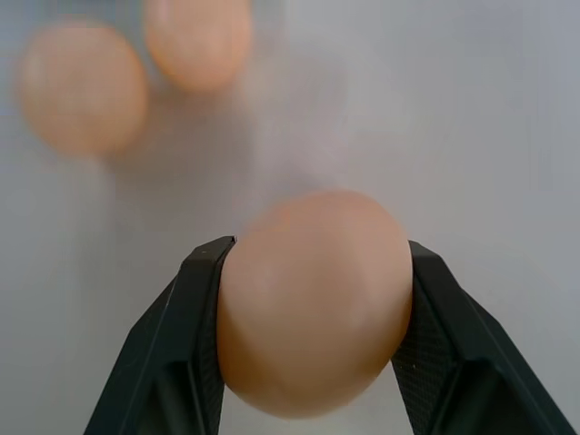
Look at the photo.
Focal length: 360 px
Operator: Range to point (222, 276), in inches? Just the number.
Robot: 2.9
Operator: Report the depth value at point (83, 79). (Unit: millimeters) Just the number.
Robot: 109
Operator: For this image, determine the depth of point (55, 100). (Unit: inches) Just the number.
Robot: 4.3
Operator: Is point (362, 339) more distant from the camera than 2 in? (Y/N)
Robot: Y
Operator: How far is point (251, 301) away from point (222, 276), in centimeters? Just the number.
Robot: 0.9
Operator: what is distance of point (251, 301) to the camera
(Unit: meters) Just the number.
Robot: 0.067
